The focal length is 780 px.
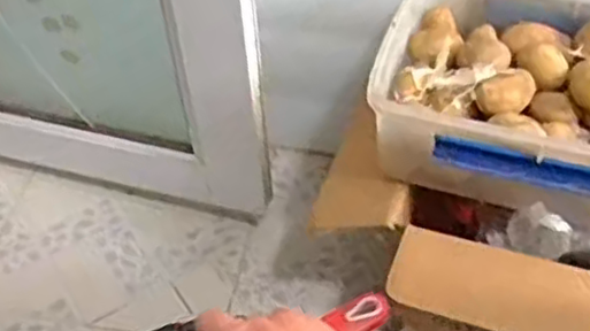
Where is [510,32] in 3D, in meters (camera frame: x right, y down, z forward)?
(0.215, -0.131, 0.790)

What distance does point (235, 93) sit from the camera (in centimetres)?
79.0

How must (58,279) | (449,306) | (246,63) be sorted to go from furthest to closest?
(58,279), (246,63), (449,306)

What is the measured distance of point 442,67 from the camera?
751 millimetres

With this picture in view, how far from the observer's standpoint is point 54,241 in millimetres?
958

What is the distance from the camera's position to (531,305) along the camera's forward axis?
0.634 m

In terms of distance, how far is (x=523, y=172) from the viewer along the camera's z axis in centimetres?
66.8

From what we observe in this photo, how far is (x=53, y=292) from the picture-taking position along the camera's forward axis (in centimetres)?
91.0

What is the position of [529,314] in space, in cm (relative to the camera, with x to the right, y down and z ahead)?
(19.2, 12.2, 62.5)

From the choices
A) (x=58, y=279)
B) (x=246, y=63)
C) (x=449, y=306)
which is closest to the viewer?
(x=449, y=306)

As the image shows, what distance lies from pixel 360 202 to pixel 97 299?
34.8 centimetres

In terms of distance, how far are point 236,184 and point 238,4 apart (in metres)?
0.242

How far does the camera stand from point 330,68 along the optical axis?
3.171ft

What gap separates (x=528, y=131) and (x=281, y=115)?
16.61 inches

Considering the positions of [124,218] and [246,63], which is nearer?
[246,63]

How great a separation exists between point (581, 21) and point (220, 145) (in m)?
0.389

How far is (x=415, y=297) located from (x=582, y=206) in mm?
179

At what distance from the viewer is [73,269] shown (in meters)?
0.928

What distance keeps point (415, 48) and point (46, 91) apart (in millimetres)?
429

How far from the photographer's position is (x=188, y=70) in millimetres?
794

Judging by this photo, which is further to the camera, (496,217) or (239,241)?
(239,241)

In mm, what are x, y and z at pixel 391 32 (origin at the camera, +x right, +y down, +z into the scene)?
(91, -123, 741)
